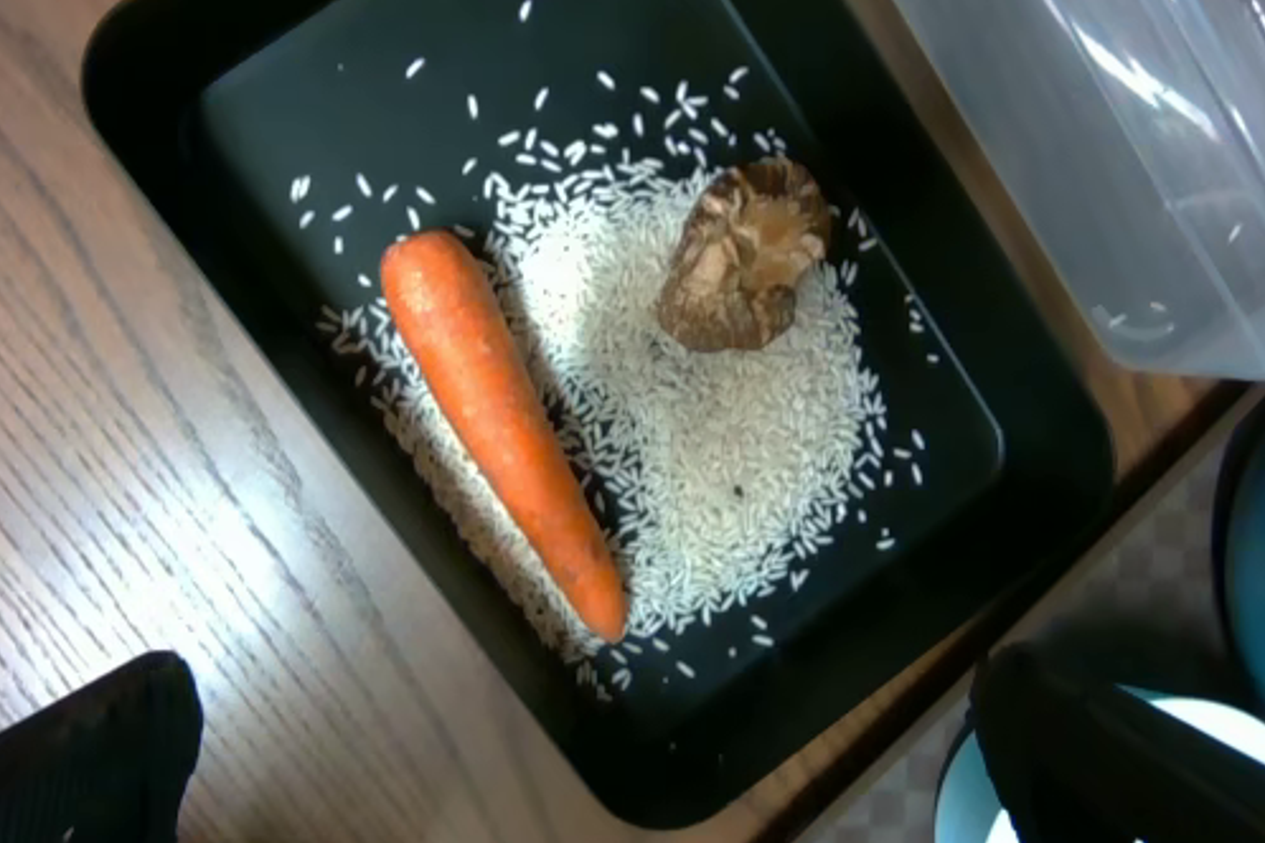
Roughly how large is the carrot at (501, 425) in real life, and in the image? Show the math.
Actual size ≈ 13.2 cm
Opposite edges: (409, 240), (608, 637)
Size in pixels = √((608 − 409)² + (637 − 240)²) = 444 px
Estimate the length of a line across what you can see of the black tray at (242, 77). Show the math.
Actual size ≈ 19.3 cm
Opposite edges: (345, 460), (884, 73)
Size in pixels = √((884 − 345)² + (460 − 73)²) = 664 px
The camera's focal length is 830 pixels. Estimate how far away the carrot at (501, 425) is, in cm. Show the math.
Depth = focal length × actual size / size in pixels = 830 × 13.2 / 444 = 24.7 cm
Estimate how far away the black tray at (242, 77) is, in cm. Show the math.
Depth = focal length × actual size / size in pixels = 830 × 19.3 / 664 = 24.1 cm
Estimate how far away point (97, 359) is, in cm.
24.6
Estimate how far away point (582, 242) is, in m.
0.26
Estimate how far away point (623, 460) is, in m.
0.26
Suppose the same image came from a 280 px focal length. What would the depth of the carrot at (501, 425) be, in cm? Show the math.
Depth = focal length × actual size / size in pixels = 280 × 13.2 / 444 = 8.3 cm
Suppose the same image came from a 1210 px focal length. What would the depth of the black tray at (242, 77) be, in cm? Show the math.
Depth = focal length × actual size / size in pixels = 1210 × 19.3 / 664 = 35.2 cm
